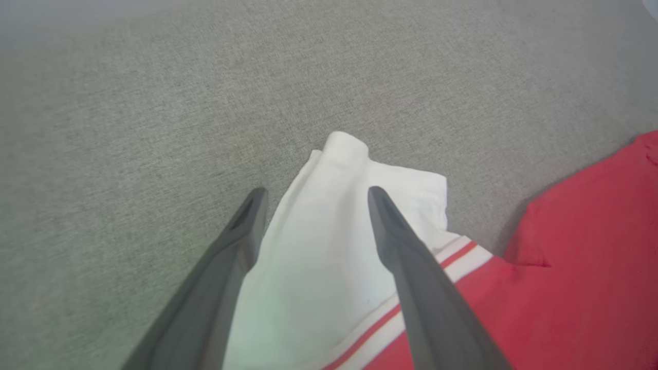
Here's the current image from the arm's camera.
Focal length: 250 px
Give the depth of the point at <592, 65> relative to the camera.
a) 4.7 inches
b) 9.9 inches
b
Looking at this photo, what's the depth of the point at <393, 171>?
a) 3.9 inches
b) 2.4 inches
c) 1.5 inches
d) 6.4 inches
d
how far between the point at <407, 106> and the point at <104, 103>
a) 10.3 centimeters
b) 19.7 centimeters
b
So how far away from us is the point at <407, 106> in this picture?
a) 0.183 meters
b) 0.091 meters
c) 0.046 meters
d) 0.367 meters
a
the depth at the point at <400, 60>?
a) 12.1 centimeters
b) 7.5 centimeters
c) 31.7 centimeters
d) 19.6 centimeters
d
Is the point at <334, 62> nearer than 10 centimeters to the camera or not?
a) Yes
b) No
b
